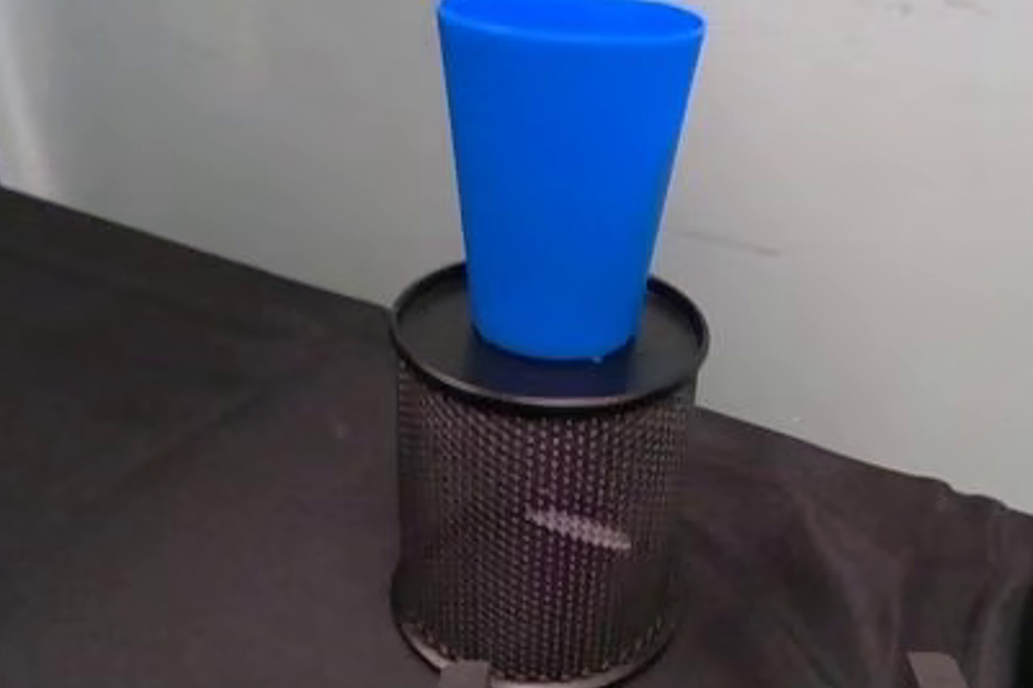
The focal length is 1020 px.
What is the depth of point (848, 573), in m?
0.333
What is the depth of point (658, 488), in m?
0.261
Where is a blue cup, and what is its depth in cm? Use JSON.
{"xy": [565, 83], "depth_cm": 21.1}
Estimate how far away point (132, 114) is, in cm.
90.7
